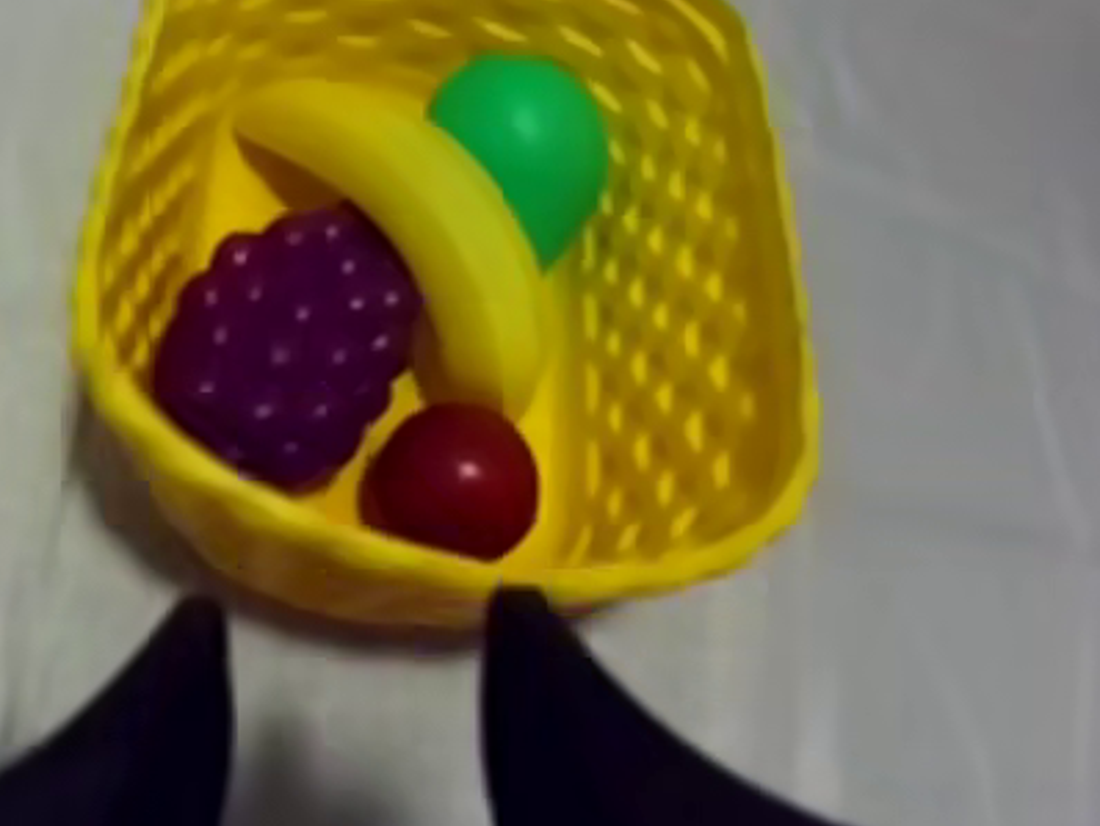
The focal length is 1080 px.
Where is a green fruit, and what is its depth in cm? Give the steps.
Position in the image: (520, 136)
Edges: (476, 59), (591, 211)
Span in the image = √((591 - 476)² + (211 - 59)²) = 191 px
True span ≈ 6.2 cm
Depth = focal length · true span / span in the image = 1080 · 6.2 / 191 = 35.1 cm
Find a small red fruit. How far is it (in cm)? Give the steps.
Position in the image: (451, 479)
Edges: (380, 451), (537, 503)
Span in the image = √((537 - 380)² + (503 - 451)²) = 165 px
True span ≈ 4.6 cm
Depth = focal length · true span / span in the image = 1080 · 4.6 / 165 = 30.1 cm
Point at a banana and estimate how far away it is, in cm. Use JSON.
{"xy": [418, 219], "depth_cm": 30.7}
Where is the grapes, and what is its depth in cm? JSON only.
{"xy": [288, 338], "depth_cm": 28.8}
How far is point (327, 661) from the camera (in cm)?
29.9
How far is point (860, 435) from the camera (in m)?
0.40
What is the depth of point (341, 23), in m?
0.36
